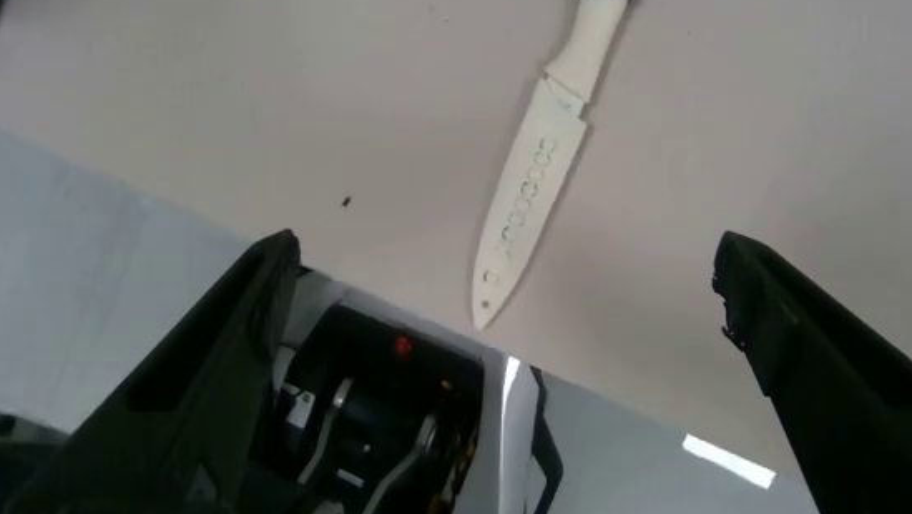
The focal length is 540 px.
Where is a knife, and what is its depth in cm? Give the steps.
Pixel: (550, 133)
Opposite edges: (520, 129), (575, 152)
Apparent size = sqrt((575 - 520)**2 + (152 - 129)**2) = 60 px
Physical size ~ 2.6 cm
Depth = focal length * physical size / apparent size = 540 * 2.6 / 60 = 23.4 cm
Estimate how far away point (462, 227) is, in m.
0.249
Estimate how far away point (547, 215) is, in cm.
23.8
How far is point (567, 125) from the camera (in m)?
0.235
